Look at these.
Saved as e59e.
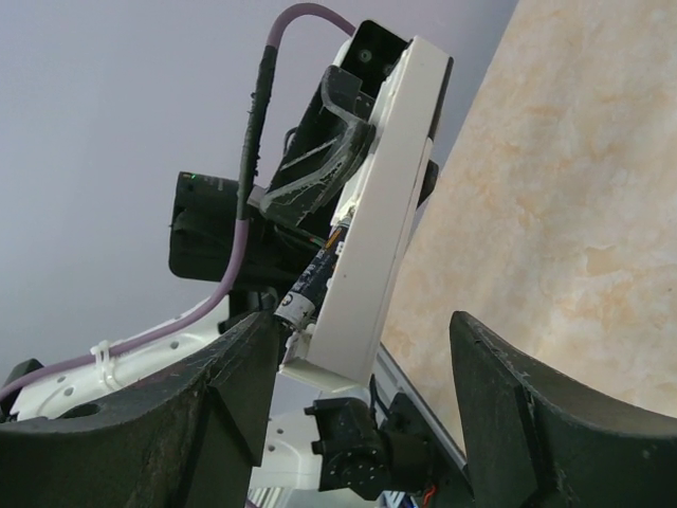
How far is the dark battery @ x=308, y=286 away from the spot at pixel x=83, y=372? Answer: roughly 29.4 cm
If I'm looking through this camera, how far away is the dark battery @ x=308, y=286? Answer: roughly 15.3 cm
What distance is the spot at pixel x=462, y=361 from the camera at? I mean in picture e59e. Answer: roughly 12.5 cm
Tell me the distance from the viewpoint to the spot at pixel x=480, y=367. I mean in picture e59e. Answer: roughly 10.4 cm
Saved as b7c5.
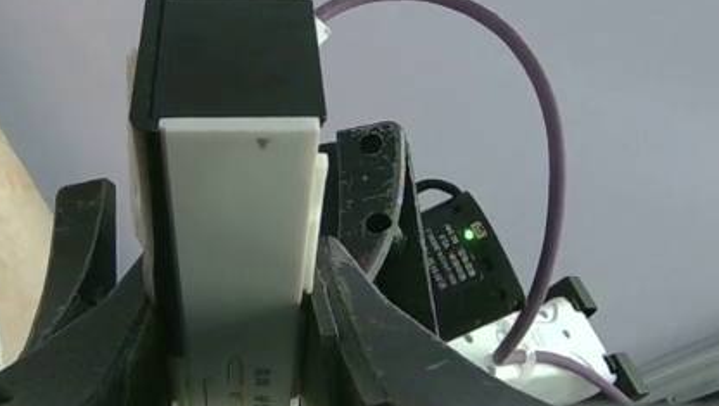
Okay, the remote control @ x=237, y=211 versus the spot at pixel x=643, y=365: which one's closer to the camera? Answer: the remote control @ x=237, y=211
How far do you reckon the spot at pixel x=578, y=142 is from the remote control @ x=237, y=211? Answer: roughly 80.1 cm
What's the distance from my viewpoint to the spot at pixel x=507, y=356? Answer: roughly 45.6 cm
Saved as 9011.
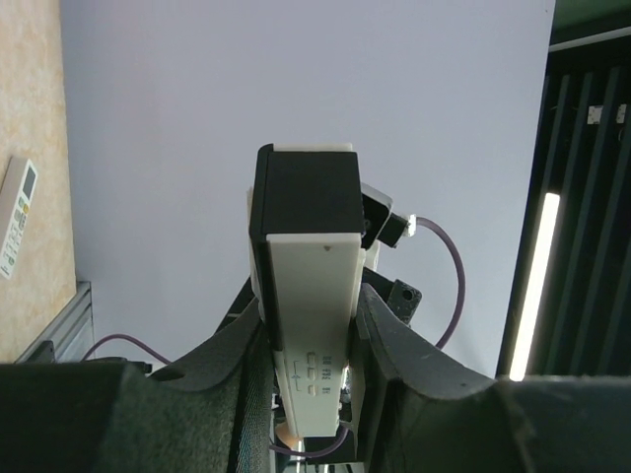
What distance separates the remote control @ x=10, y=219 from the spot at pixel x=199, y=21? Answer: roughly 47.3 cm
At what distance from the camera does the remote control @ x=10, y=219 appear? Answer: roughly 47.8 cm
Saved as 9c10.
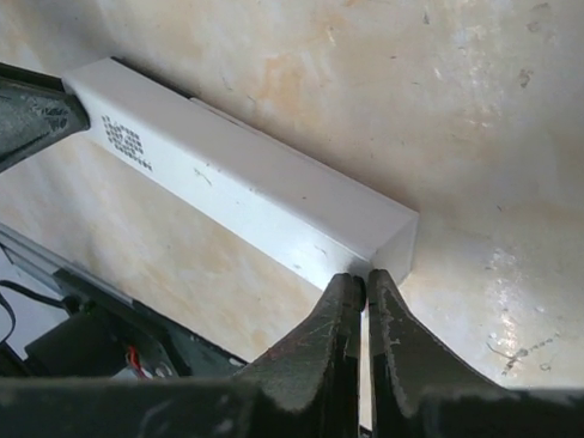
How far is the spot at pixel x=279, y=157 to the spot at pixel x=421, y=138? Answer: roughly 5.1 cm
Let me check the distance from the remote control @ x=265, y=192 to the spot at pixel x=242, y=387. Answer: roughly 12.2 cm
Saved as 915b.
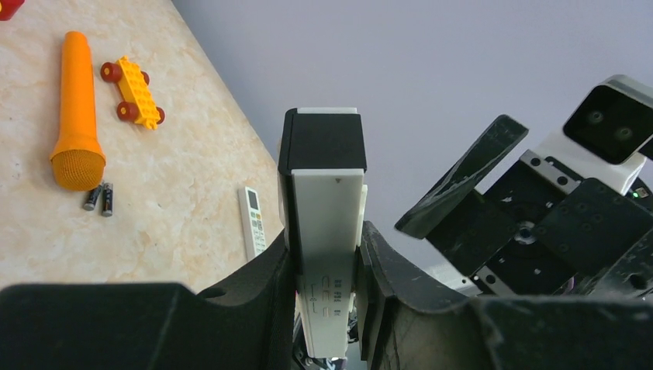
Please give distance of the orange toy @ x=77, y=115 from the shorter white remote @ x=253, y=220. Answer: roughly 30.9 cm
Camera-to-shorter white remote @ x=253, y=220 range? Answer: roughly 61.0 cm
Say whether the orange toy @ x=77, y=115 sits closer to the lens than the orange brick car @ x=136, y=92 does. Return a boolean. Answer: true
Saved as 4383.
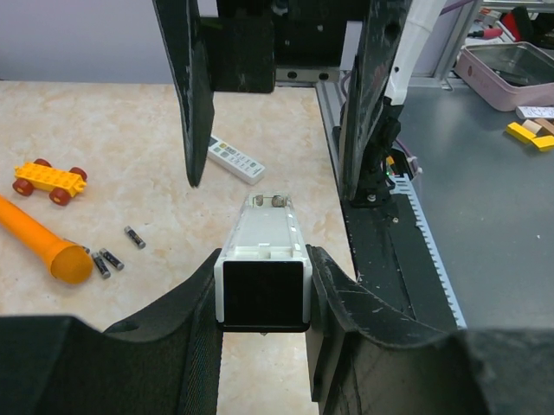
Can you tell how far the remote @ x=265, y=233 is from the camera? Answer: roughly 13.8 cm
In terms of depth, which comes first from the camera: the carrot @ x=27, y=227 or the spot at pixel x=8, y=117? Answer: the carrot @ x=27, y=227
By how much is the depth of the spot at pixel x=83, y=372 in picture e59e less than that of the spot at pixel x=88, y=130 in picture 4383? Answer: 31.9 cm
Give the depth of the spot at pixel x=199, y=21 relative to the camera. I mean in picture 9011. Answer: roughly 75.0 cm
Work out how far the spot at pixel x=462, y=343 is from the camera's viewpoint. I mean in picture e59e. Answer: roughly 12.5 cm
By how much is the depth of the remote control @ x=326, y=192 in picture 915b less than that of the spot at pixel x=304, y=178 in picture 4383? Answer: 55.4 cm
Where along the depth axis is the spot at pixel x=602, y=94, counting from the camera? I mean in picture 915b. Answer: roughly 20.6 cm
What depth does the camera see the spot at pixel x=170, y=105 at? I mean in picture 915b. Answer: roughly 58.3 cm
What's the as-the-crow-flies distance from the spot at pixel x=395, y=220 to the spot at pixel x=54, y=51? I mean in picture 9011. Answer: roughly 61.4 cm
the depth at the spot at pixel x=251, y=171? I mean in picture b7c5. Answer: roughly 8.9 cm
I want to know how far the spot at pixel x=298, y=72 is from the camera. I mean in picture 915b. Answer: roughly 79.7 cm
